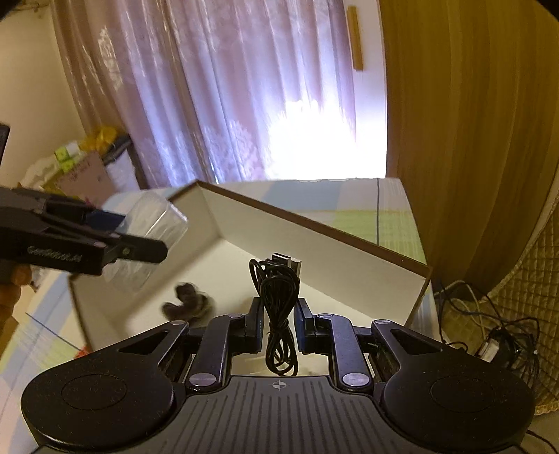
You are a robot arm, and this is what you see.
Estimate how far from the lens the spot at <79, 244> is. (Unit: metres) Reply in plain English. The distance between the lens and the spot at <79, 244> is 0.11 metres.
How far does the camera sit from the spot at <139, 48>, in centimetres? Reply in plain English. The camera is separated from the spot at <139, 48> by 99 centimetres.
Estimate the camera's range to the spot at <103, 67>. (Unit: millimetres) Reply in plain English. From the lens, the spot at <103, 67> is about 1091 millimetres away.
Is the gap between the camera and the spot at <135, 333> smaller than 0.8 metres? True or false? true
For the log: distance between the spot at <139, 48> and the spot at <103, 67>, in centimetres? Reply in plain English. In the real scene, the spot at <139, 48> and the spot at <103, 67> are separated by 37 centimetres, point to point.
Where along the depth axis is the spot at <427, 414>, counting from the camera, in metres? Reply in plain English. The spot at <427, 414> appears at a camera distance of 0.04 metres.
